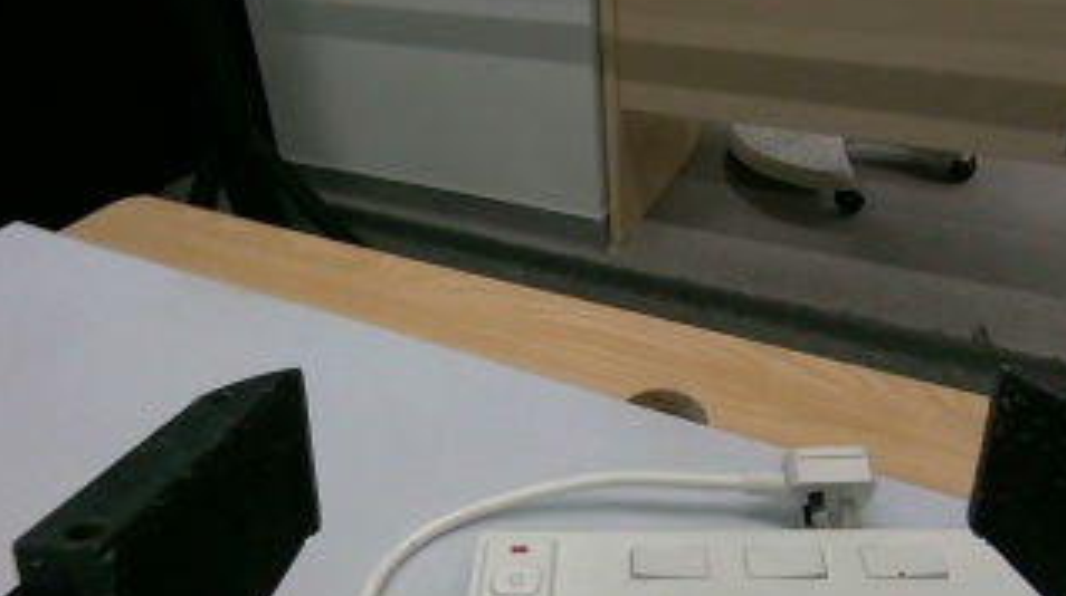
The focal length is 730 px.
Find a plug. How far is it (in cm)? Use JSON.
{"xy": [829, 473], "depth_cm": 30.0}
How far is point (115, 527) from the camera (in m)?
0.060
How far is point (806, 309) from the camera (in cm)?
147.6
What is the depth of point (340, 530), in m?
0.333
